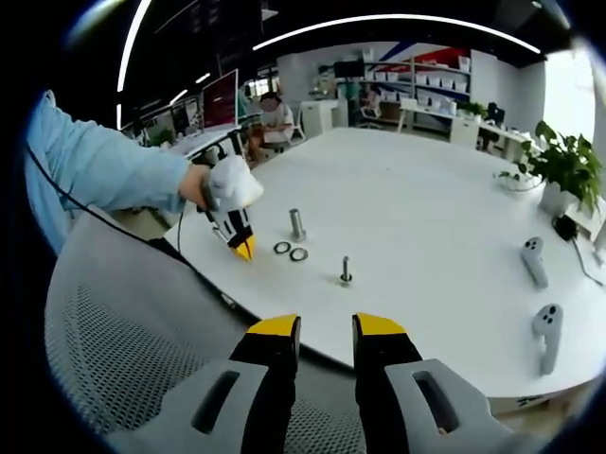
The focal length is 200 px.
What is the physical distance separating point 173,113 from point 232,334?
6131 mm

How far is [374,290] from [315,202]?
11.34 inches

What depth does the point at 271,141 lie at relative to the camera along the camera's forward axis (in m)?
2.541

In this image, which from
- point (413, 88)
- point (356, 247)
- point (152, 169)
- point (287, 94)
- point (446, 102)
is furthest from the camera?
point (287, 94)

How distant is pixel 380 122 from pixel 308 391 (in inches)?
217.94

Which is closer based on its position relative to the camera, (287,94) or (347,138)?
(347,138)

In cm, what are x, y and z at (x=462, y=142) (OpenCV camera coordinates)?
(207.0, -123.6, 213.9)

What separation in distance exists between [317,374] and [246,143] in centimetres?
314.9

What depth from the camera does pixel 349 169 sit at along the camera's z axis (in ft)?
2.163

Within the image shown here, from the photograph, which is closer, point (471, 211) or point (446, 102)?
point (471, 211)

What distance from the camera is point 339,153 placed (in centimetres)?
79.5

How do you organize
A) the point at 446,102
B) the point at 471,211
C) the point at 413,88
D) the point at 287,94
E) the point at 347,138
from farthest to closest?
the point at 287,94, the point at 413,88, the point at 446,102, the point at 347,138, the point at 471,211

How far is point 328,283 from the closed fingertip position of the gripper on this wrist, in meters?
0.196

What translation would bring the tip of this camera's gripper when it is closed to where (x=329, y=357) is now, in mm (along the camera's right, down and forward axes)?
(3, 114, 96)

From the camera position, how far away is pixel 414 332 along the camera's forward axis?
23.2 cm

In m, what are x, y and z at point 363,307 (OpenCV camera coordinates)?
(0.067, 0.118, 0.278)

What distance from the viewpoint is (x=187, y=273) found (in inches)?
13.61

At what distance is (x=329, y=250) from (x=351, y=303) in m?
0.120

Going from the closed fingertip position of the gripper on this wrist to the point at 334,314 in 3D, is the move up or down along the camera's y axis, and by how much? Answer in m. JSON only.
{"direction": "down", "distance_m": 0.071}

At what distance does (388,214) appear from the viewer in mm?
445

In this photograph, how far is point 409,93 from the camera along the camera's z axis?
4.070 m

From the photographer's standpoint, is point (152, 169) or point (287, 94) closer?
point (152, 169)

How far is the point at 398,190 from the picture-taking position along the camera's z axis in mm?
524

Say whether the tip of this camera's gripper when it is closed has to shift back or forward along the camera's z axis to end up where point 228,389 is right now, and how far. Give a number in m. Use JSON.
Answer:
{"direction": "back", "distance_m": 0.081}

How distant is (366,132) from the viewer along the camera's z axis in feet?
3.508

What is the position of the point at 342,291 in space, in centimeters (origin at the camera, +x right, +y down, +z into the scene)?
(3.8, 10.0, 30.5)

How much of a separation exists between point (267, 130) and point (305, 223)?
2.471 meters
